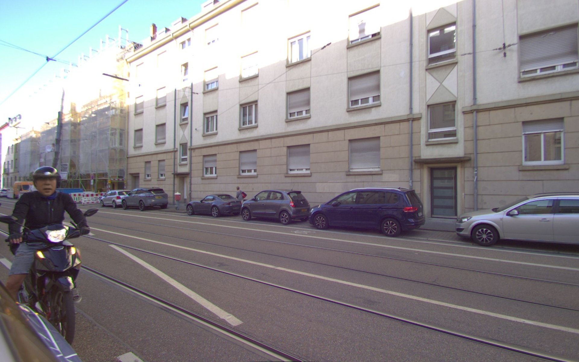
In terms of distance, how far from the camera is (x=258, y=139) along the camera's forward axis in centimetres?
1954

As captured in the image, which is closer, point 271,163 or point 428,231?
point 428,231

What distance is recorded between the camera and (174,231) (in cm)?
1050

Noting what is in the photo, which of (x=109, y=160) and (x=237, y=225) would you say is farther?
(x=109, y=160)

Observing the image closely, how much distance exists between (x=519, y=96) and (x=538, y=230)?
596 centimetres

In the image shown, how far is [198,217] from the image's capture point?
680 inches

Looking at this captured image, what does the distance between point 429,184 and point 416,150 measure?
62.6 inches

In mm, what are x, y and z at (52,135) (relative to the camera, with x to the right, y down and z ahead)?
(-31823, -5843, 41131)

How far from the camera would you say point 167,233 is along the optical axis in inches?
399

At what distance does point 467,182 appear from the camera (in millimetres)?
12335

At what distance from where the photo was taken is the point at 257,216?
14499mm

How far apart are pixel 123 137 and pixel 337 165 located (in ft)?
84.0

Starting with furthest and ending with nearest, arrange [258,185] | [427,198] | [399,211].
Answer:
1. [258,185]
2. [427,198]
3. [399,211]

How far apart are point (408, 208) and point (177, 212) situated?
47.5 feet

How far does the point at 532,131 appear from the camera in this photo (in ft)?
36.9

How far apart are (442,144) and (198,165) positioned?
17.2 metres

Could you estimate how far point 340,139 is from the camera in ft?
52.3

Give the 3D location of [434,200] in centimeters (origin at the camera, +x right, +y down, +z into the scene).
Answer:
(672, 88, 1351)

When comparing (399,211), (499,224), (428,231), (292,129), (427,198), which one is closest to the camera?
(499,224)

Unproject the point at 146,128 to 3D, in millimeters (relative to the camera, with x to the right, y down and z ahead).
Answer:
(-13330, -4859, 28982)

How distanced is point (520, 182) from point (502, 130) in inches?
79.5

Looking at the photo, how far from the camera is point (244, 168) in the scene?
813 inches

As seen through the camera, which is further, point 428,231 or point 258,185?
point 258,185
